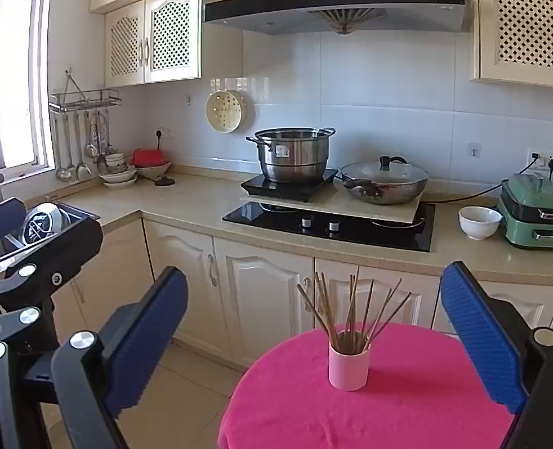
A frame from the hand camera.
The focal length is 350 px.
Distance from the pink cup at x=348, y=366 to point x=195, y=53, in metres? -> My estimate is 1.285m.
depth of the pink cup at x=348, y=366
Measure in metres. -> That's 0.599m.
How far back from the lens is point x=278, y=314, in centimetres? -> Around 124.5cm.
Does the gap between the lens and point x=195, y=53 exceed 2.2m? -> no
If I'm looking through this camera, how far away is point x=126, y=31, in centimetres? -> 144.5cm, roughly.
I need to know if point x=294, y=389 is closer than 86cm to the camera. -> yes
